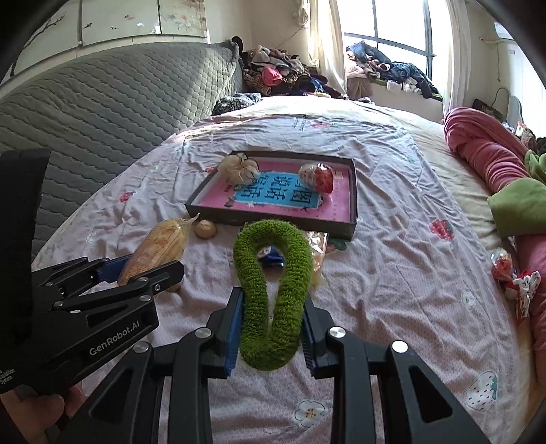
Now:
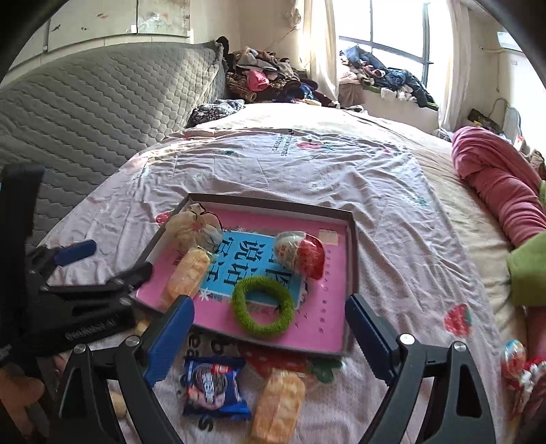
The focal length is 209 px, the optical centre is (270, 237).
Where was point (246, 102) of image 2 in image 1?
[262, 96]
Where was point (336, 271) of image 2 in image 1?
[342, 191]
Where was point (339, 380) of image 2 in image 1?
[350, 248]
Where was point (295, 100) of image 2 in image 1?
[306, 93]
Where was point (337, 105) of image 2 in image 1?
[346, 97]
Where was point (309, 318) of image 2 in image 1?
[325, 213]
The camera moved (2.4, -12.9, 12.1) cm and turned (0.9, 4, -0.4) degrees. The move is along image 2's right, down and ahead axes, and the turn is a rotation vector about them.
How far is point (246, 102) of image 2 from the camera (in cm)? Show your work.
In image 1: (262, 96)
Lens distortion: too large to triangulate
Estimated depth ≈ 126.6 cm
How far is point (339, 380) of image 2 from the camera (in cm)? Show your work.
In image 1: (350, 248)
Lens distortion: too large to triangulate
Estimated depth ≈ 17.3 cm
